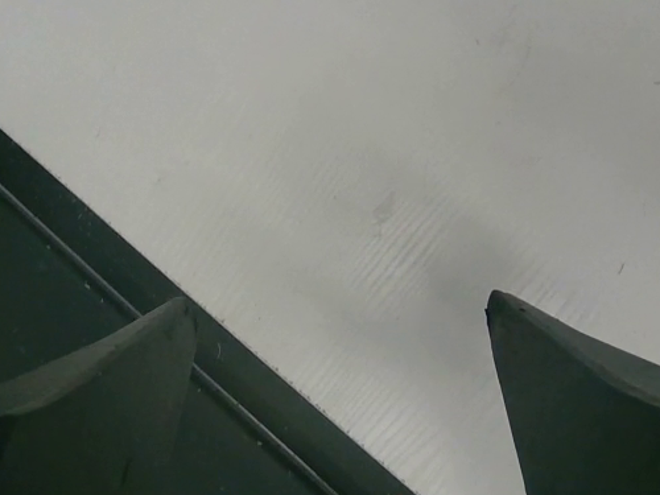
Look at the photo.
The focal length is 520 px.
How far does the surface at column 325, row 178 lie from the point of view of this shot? approx. 30.7 centimeters
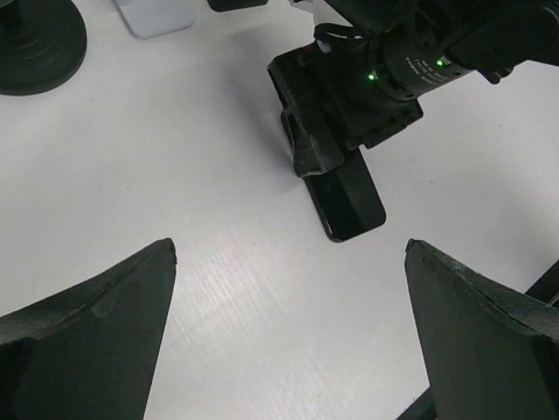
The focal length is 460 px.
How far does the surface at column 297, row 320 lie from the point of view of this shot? approx. 41.5 centimeters
